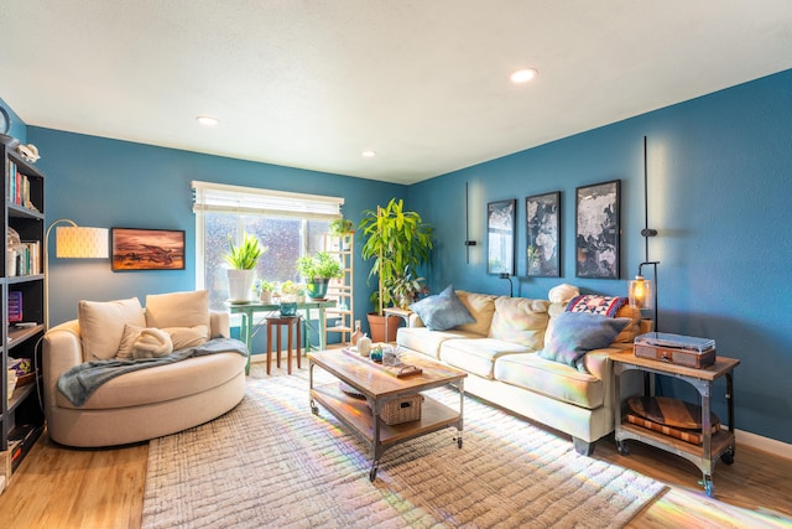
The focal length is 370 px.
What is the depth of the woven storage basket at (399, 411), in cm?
236.5
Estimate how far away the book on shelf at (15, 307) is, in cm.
261.3
